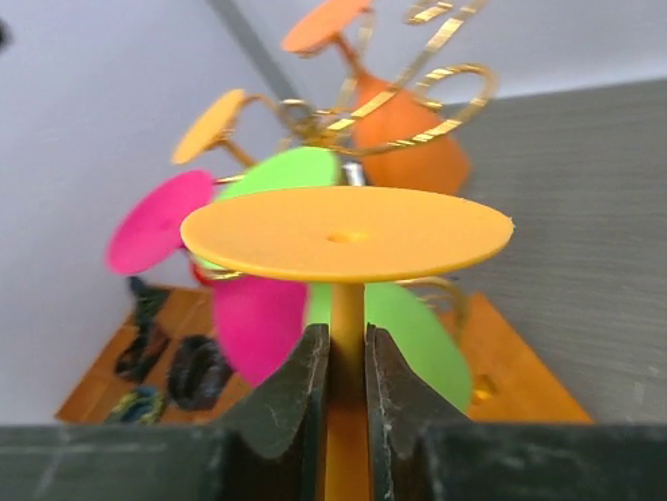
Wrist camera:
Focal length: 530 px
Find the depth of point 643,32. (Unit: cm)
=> 65.8 centimeters
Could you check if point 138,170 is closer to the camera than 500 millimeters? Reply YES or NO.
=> NO
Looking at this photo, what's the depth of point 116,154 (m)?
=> 0.890 meters
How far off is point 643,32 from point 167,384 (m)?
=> 0.745 meters
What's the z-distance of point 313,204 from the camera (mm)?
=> 145 millimeters
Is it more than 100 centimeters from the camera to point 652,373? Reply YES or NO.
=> NO
